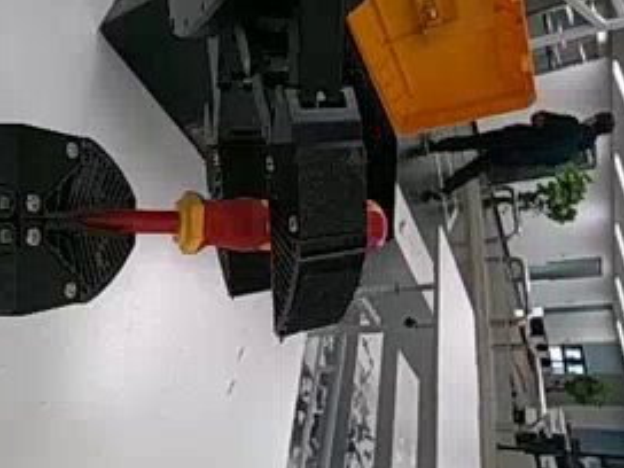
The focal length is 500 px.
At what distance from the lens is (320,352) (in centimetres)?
242.3

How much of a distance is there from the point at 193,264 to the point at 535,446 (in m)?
7.63

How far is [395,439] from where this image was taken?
327.1cm

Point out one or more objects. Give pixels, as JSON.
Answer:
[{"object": "red shaft", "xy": [154, 221]}]

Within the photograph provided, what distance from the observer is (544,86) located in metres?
8.75

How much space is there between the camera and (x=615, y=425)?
1045.8cm

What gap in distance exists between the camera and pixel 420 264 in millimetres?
4616

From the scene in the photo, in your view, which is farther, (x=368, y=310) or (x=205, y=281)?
(x=368, y=310)

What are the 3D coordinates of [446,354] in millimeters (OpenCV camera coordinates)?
(385, 347, 1471)

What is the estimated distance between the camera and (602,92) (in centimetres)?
860.4

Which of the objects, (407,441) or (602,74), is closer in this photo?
(407,441)

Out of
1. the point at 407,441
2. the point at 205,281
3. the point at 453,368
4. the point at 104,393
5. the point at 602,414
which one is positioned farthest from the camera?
the point at 602,414

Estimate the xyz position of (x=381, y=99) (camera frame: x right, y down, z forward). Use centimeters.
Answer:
(9.2, -17.8, 65.8)

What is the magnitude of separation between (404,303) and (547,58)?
6855 millimetres

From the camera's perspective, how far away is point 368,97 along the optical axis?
2.037 feet

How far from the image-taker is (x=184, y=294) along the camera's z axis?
461mm

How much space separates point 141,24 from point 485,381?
668.6cm

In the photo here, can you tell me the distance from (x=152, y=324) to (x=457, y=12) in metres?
0.47
